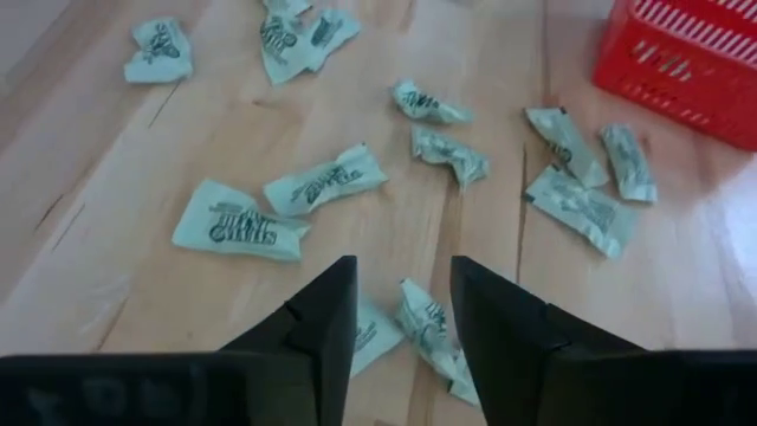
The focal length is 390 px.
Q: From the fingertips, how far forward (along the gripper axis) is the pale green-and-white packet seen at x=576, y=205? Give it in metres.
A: About 0.110 m along the axis.
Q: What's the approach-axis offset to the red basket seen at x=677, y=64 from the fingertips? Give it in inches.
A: It's 6.0 in.
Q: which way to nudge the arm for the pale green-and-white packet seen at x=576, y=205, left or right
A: Pretty sure it's right.
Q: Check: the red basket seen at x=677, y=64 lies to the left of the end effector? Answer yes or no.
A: no
